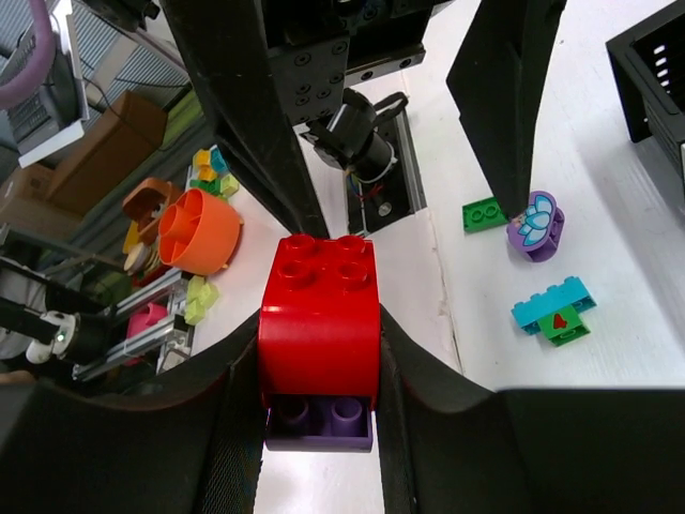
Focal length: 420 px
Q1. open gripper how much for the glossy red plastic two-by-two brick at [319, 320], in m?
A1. 0.031 meters.

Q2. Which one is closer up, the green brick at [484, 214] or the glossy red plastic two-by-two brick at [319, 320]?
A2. The glossy red plastic two-by-two brick.

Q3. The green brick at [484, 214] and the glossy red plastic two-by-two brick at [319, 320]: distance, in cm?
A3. 39.7 centimeters.

